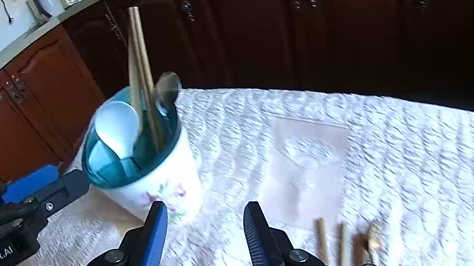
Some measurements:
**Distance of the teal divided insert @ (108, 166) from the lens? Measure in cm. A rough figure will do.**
Estimated at 26 cm.

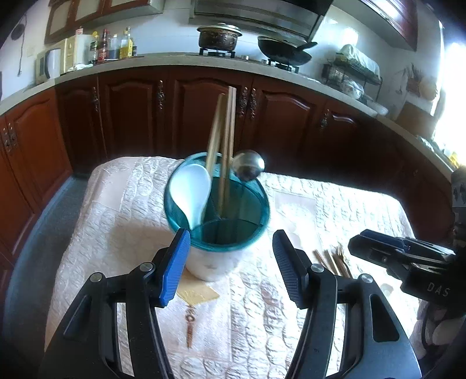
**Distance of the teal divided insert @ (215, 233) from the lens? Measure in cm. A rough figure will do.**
Estimated at 22 cm.

